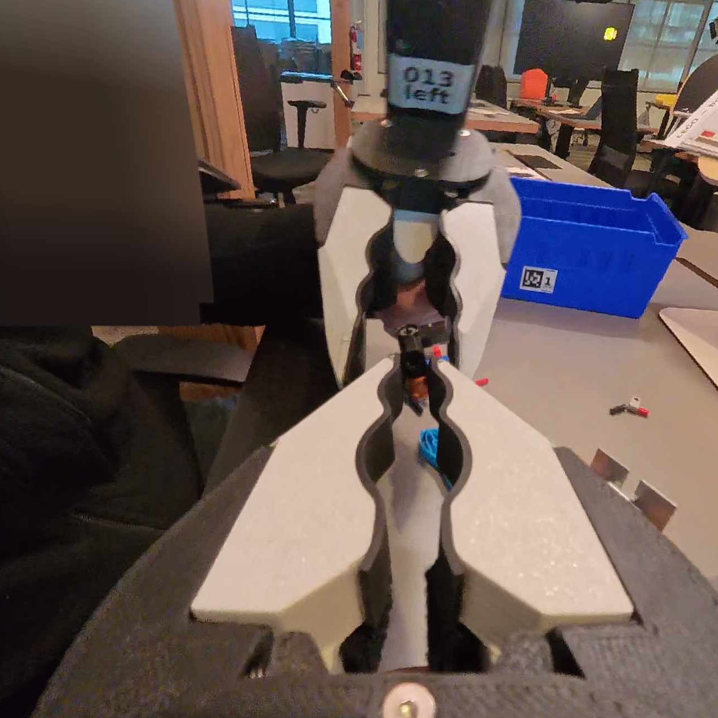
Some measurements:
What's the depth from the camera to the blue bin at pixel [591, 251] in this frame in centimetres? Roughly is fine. 49
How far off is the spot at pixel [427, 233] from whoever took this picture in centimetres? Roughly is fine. 24
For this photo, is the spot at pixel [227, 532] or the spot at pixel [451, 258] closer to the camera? spot at pixel [227, 532]
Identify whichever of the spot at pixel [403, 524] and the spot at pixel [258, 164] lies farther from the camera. spot at pixel [258, 164]
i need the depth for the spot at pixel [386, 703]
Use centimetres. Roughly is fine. 5
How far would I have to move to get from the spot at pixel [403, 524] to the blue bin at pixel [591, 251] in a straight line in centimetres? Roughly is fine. 39
